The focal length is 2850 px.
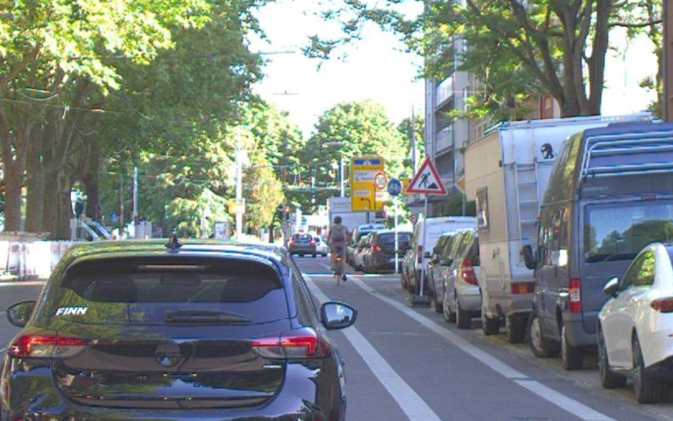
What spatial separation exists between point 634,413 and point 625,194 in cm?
776

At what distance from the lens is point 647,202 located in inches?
1248

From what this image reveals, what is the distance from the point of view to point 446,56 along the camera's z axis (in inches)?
2660

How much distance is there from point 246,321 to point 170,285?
0.40 metres

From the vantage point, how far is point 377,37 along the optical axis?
69.7m

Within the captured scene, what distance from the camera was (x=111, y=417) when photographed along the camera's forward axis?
42.6 feet

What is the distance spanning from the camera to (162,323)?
50.7 feet

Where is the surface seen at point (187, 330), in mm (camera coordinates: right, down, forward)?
(-682, 548, 13108)

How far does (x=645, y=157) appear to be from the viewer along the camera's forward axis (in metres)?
31.7

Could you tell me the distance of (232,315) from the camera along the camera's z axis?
1315 cm

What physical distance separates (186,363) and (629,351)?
51.5ft

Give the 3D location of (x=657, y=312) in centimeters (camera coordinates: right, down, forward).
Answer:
(289, 91, 2575)

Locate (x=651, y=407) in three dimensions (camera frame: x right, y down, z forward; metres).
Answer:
(2.78, 1.72, 25.23)

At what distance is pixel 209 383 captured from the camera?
511 inches

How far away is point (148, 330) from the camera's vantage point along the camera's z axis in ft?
43.0
